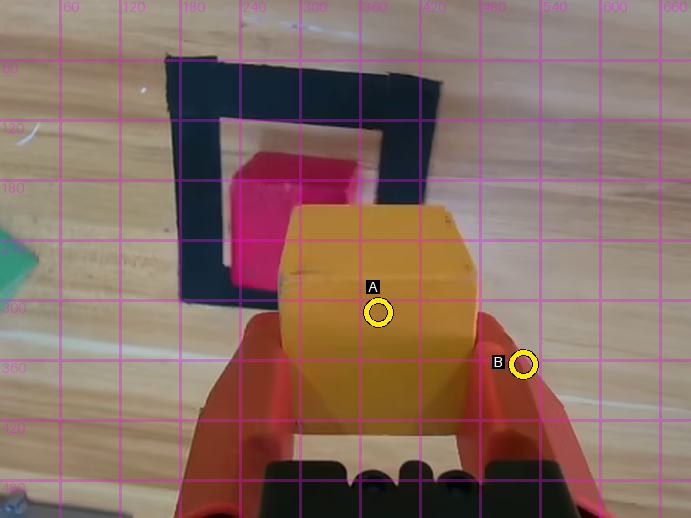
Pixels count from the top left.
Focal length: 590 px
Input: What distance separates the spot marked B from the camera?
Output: Approx. 0.118 m.
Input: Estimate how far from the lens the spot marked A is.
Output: Approx. 0.120 m.
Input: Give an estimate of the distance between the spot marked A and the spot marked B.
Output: Approx. 0.031 m.
